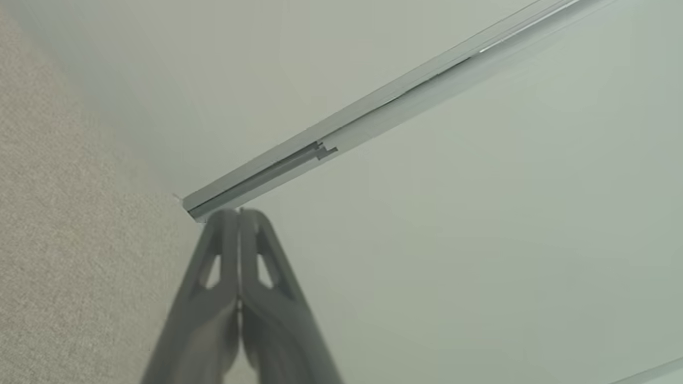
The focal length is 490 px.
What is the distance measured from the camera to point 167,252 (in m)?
0.38

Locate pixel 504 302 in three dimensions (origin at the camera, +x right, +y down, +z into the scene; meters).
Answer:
(0.334, 0.231, 1.101)

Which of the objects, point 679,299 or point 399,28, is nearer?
point 399,28

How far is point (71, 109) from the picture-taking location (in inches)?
13.72

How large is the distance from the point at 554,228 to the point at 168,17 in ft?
2.61

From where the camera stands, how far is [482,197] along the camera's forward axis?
0.93m

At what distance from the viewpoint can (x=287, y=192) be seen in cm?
83.8

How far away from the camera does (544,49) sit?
796mm

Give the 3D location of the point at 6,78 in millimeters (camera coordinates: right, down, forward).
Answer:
(-217, -75, 283)

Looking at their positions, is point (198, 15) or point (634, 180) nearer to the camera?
point (198, 15)

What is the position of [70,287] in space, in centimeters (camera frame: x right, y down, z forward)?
(-14.9, 5.3, 24.8)

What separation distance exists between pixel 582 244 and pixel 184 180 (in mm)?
780

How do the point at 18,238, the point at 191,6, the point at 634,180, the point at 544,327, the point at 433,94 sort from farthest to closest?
the point at 544,327 → the point at 634,180 → the point at 433,94 → the point at 191,6 → the point at 18,238

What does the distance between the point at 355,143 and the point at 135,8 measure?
1.290 feet

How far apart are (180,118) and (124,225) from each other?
40.5cm

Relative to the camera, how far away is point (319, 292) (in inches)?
38.51

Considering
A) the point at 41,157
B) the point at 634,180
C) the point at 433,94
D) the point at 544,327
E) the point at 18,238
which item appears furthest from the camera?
the point at 544,327

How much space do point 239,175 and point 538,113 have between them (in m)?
0.49

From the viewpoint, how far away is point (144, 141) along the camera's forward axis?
27.97 inches

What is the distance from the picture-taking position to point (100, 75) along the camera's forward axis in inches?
25.14

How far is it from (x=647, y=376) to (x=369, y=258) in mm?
867

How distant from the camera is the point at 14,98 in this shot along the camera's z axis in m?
0.28

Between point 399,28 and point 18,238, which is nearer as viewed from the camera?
point 18,238
